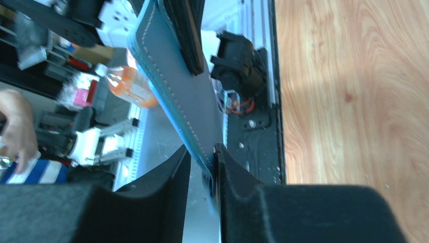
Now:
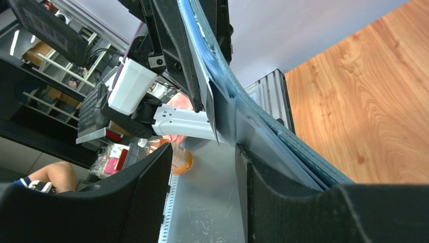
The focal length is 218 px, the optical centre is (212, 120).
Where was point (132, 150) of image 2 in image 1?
[102, 82]
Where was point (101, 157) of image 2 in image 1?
[68, 87]
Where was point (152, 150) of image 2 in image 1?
[114, 79]
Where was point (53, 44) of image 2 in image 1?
out of view
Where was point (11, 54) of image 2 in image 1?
out of view
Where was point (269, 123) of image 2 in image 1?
moved
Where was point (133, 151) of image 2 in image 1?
[104, 82]
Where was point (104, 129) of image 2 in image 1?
[43, 49]
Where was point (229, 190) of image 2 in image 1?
hidden
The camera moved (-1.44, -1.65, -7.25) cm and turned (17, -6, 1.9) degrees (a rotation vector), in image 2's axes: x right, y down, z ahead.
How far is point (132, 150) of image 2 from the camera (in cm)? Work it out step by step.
Match in image 1: (102, 82)
Lens distortion: small
With the camera's turn undone = (102, 82) rotated by (-17, 6, -1.9) degrees = (130, 151)
Shift in x = 130 − 132 = -2 px, too small to triangulate
Depth by eye ≈ 364.6 cm
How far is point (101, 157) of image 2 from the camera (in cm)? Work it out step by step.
Match in image 1: (68, 87)
Lens distortion: small
With the camera's turn undone = (68, 87) rotated by (-17, 6, -1.9) degrees = (99, 156)
Shift in x = 99 − 101 = -2 px, too small to triangulate
Depth by eye ≈ 373.3 cm
